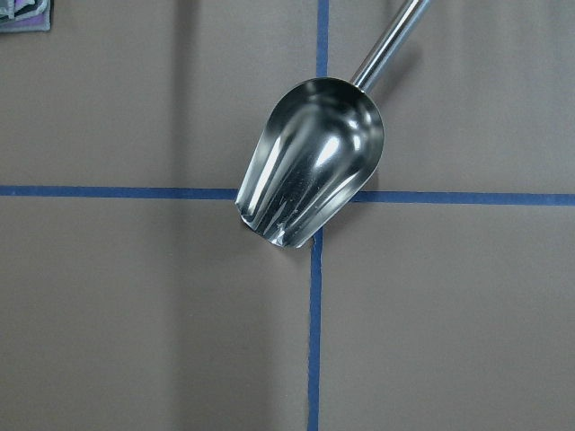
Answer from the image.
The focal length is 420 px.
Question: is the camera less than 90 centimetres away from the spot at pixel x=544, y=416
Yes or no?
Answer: Yes

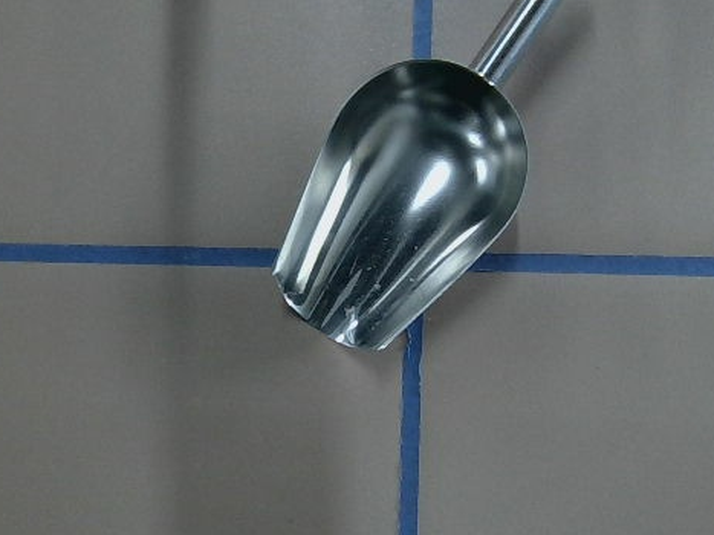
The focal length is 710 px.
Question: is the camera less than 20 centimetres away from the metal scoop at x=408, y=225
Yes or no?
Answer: No

